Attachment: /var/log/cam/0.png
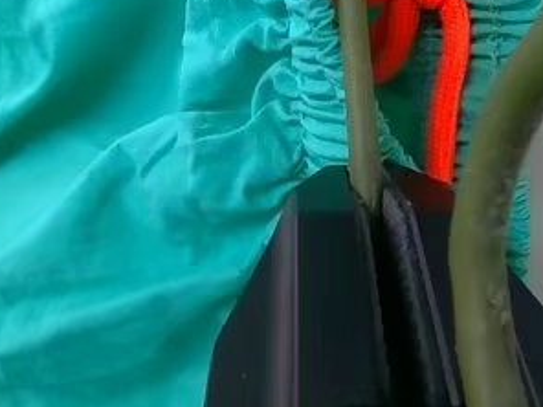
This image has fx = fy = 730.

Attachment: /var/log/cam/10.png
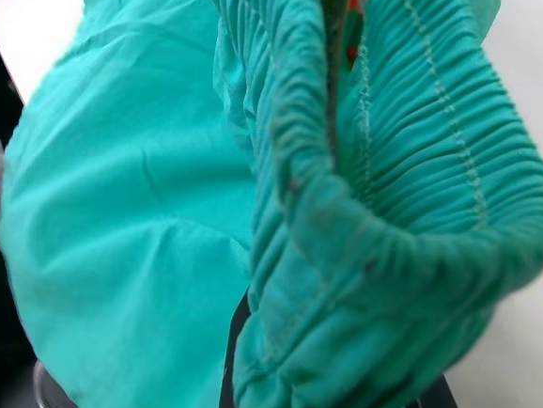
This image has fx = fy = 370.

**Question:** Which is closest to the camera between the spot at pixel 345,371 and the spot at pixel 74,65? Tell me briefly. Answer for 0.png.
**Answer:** Going with the spot at pixel 345,371.

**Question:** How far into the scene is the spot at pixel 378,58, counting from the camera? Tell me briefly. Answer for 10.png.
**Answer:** Looks like 7.3cm.

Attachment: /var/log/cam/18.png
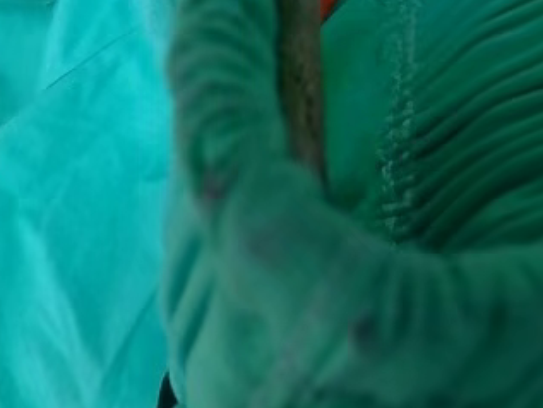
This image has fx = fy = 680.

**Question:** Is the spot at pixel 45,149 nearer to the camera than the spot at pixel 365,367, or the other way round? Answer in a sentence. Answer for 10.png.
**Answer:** The closer one is the spot at pixel 365,367.

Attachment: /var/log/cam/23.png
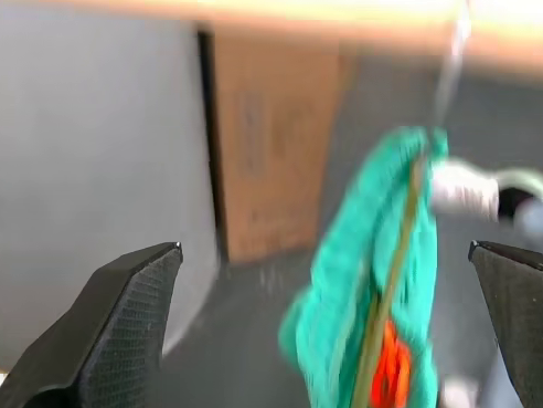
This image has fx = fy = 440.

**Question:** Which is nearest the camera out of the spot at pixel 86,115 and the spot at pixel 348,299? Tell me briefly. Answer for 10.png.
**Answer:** Closer: the spot at pixel 348,299

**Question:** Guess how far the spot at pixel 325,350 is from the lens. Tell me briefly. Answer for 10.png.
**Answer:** 6.0cm from the camera.

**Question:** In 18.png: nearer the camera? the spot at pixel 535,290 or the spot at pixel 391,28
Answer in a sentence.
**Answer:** Pretty sure it's the spot at pixel 535,290.

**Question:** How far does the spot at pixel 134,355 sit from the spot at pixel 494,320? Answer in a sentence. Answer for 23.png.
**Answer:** It comes to 7.8cm.

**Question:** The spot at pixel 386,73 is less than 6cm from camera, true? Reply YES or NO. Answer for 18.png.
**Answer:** NO

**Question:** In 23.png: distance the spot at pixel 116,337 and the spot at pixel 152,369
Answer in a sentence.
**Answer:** That's roughly 2.2cm.

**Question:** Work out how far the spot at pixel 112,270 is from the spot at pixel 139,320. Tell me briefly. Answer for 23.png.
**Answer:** Around 1.1cm, point to point.

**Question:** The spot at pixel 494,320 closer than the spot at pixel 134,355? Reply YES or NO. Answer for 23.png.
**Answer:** NO

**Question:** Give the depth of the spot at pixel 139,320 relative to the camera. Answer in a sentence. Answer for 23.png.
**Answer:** The spot at pixel 139,320 sits about 8.1cm away.

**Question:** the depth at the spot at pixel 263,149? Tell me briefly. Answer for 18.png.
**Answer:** About 6.8cm.

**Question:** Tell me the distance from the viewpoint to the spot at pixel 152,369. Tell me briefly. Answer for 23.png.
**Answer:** Close to 8.8cm.

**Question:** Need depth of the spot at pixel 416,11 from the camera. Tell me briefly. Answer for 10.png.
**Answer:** Roughly 6.9cm from the viewpoint.

